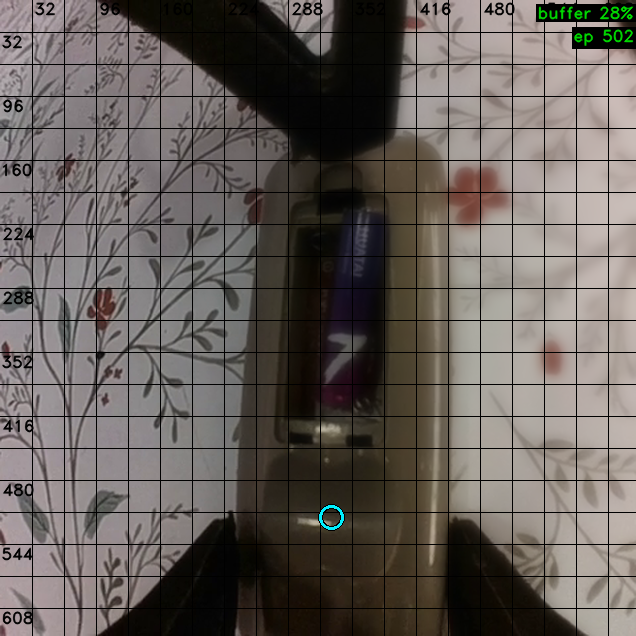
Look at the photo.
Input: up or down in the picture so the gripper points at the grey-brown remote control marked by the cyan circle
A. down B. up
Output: B. up
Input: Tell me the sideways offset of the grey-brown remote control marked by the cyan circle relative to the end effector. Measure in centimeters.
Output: left: 0.2 cm
